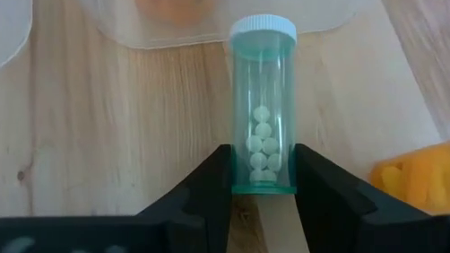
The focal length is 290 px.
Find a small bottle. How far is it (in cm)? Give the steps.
Position in the image: (263, 33)
Edge pixels: (263, 14), (263, 193)
Size in pixels = 193 - 14 = 179 px
True size: about 6.2 cm
Depth = focal length * true size / size in pixels = 290 * 6.2 / 179 = 10.0 cm
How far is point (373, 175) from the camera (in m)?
0.12
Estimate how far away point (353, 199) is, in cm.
6.4
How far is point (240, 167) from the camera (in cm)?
10.1
